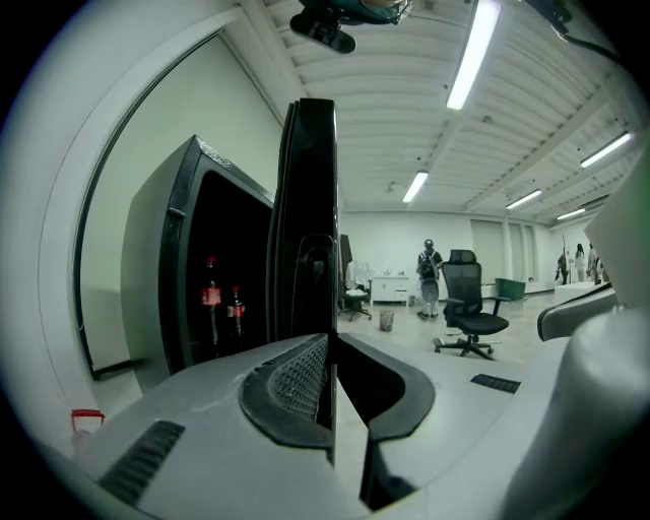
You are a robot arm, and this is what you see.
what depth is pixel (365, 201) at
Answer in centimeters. Pixel (365, 201) sits about 433.4cm away.
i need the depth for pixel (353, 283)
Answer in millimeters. Roughly 3196mm.
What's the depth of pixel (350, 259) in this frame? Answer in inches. About 144.7in.
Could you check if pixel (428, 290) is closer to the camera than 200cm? no
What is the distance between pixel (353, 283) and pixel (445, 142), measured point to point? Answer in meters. It's about 3.012m.
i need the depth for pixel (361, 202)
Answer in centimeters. It's about 442.2cm away.
